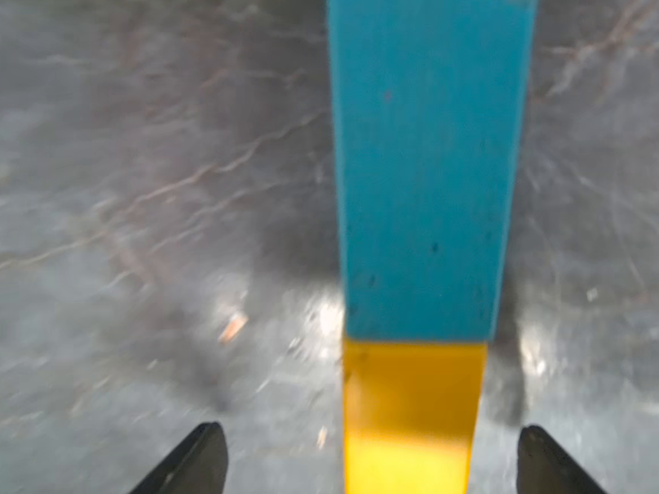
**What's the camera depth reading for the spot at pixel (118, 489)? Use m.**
0.125

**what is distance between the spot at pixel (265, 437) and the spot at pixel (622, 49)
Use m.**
0.118

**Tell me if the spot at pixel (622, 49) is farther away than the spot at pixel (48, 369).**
no

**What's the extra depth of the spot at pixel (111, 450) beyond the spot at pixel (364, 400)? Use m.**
0.040

